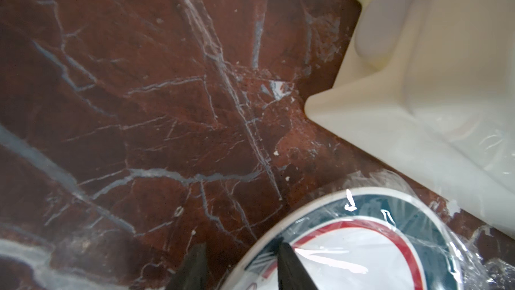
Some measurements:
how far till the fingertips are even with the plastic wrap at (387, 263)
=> 1.2 centimeters
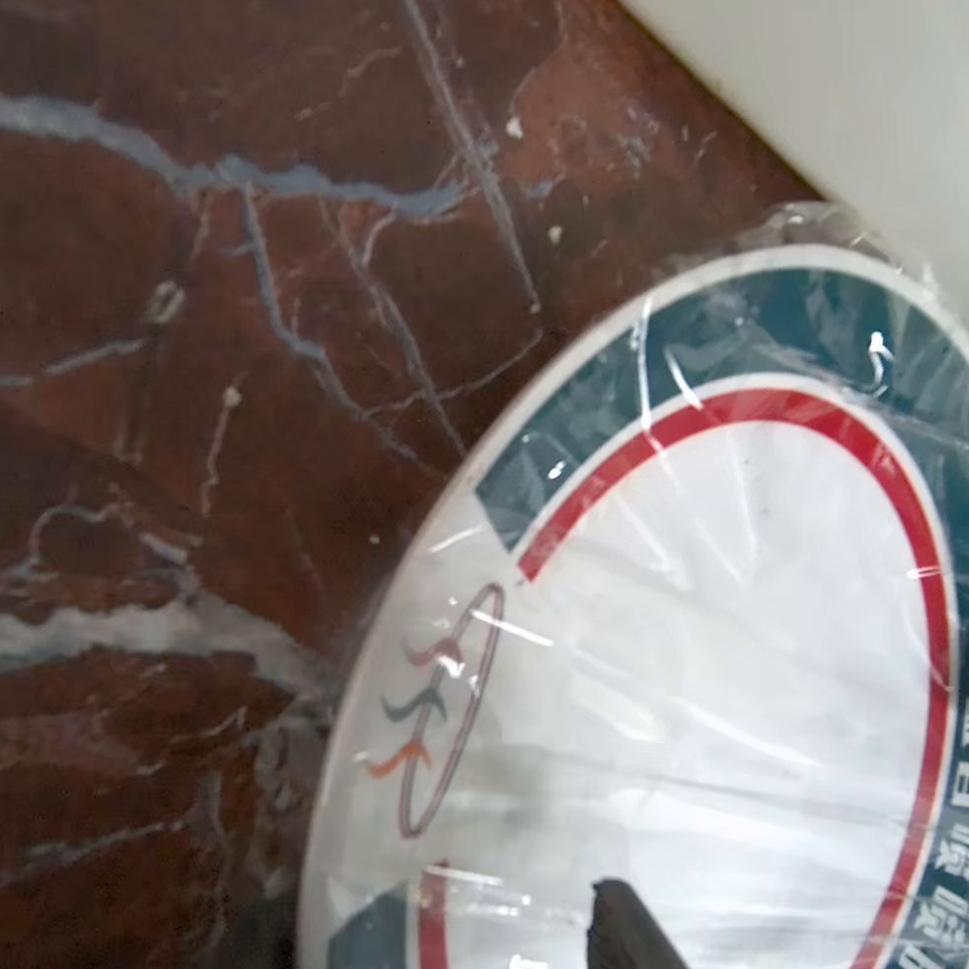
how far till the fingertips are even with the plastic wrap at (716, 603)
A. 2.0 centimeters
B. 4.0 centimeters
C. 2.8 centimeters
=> B
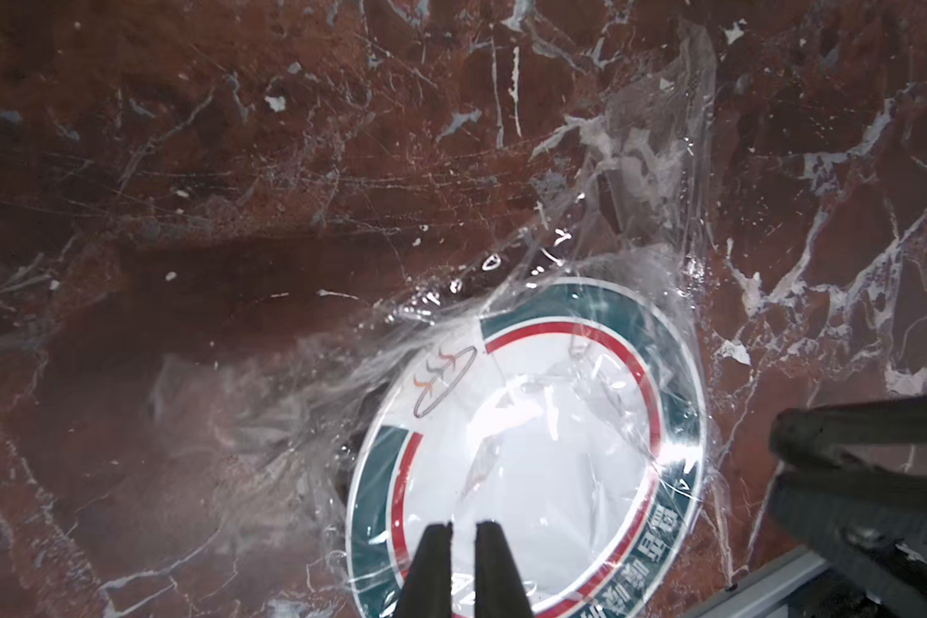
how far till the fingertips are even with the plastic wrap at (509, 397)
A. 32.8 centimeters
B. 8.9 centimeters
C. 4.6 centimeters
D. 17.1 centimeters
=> B
